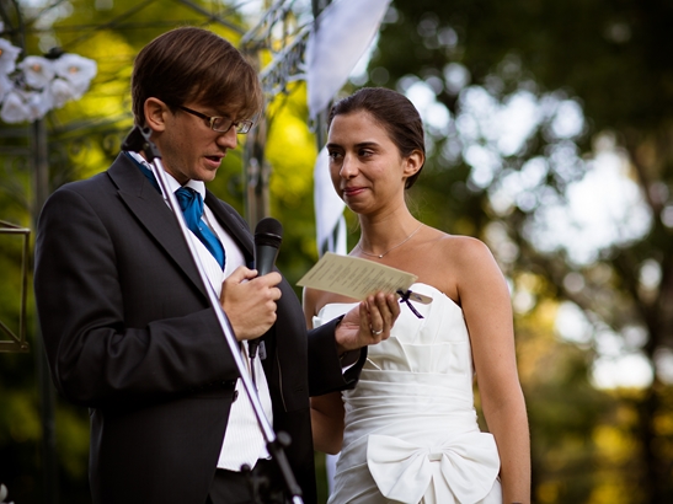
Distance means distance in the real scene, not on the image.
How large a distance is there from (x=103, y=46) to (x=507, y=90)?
6.48 metres

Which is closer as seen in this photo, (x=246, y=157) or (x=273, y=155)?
(x=246, y=157)

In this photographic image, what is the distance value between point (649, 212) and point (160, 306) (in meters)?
14.4

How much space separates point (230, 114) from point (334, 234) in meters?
2.05

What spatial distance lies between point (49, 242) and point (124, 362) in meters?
0.37

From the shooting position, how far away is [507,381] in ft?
9.96

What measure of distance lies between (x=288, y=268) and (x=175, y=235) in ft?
25.5

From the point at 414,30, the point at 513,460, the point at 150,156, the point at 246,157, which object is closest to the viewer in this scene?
the point at 150,156

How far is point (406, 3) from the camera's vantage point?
13675 millimetres

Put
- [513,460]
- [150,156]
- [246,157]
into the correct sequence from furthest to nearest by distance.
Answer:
1. [246,157]
2. [513,460]
3. [150,156]

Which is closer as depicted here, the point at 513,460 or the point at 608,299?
the point at 513,460

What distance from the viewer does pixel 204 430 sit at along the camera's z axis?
2191 millimetres

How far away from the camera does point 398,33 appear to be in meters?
13.7

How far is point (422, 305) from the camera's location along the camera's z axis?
125 inches

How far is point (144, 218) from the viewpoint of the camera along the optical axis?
89.1 inches

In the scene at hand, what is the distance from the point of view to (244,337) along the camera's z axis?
2227 mm

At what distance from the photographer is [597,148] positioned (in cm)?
1437

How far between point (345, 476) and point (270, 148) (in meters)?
7.17

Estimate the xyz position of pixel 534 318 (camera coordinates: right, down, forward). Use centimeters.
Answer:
(350, 119, 1563)

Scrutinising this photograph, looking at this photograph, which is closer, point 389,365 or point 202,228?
point 202,228

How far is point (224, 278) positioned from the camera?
2.44 meters

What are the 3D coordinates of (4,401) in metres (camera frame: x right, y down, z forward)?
(-3.61, 1.63, 9.52)

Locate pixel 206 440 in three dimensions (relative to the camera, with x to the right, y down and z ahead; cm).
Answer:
(-32, 47, 219)
